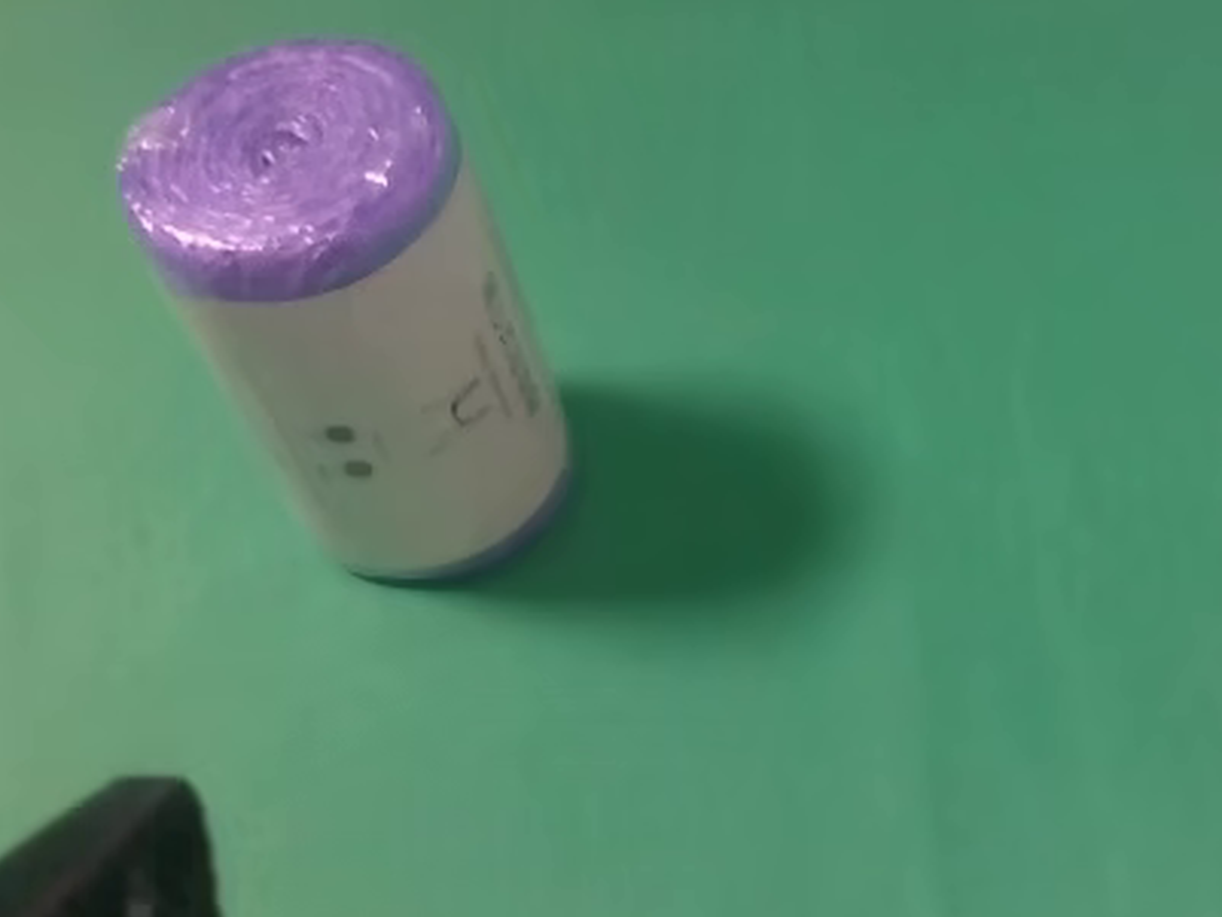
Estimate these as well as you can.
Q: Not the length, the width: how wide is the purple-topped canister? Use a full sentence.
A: The breadth of the purple-topped canister is about 6.2 cm.
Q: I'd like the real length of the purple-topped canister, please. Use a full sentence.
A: In the real world, the longest dimension of the purple-topped canister is about 12.5 cm.
